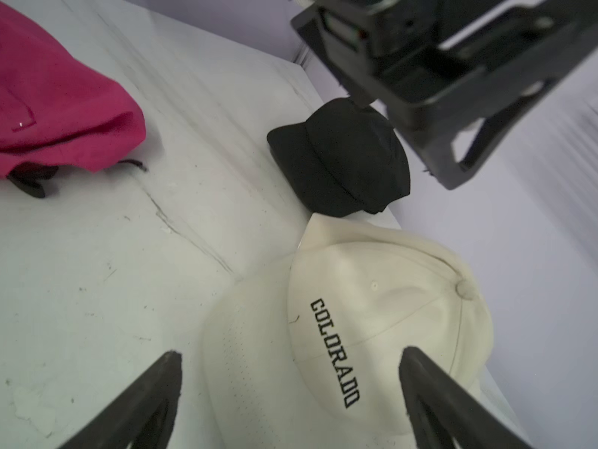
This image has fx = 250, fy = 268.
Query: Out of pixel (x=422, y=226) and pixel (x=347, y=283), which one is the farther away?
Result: I think pixel (x=422, y=226).
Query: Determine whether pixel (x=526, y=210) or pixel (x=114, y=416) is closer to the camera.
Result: Looks like pixel (x=114, y=416).
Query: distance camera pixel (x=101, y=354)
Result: The depth is 17.9 cm.
